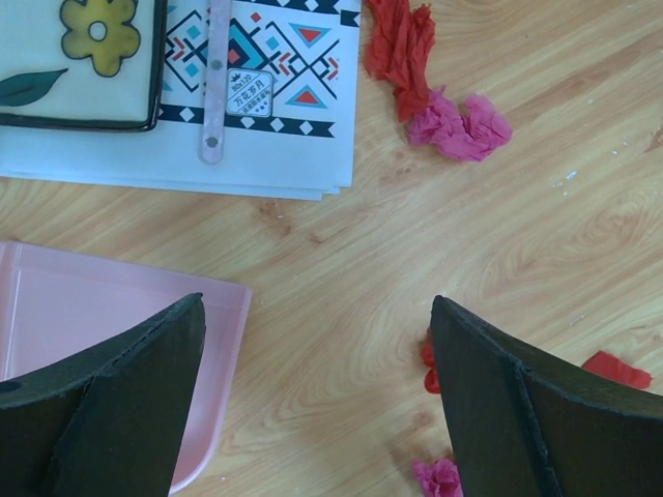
The actual distance between pixel 168,376 and the pink dustpan seen at 71,312 is close to 7.3 inches.
The distance from the white patterned placemat seen at 267,155 to pixel 237,372 is 5.4 inches.
Between pixel 168,376 and pixel 18,344, the one that lies farther from the camera is pixel 18,344.
The estimated depth of the pink dustpan seen at 71,312 from the camera is 10.3 inches.
The camera depth at the white patterned placemat seen at 267,155 is 10.9 inches.
Measured point to point, pixel 319,454 and pixel 290,254 are 5.2 inches apart.
The extra depth of pixel 319,454 over pixel 440,321 is 6.0 inches.
